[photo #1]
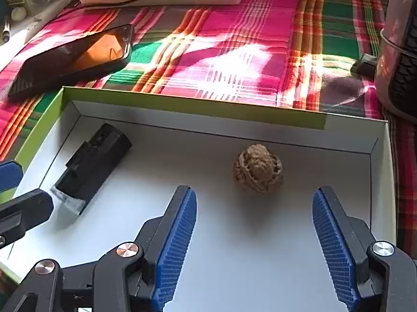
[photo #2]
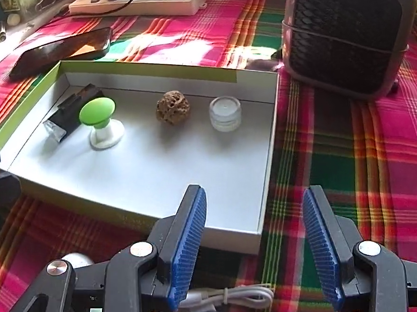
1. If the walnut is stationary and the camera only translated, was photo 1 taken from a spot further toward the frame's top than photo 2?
Yes
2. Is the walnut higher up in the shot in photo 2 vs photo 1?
Yes
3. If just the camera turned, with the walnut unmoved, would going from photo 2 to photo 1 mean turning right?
No
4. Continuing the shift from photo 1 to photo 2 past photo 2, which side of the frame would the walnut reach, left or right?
Left
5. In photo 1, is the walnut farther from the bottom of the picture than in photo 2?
No
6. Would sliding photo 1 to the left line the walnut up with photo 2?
Yes
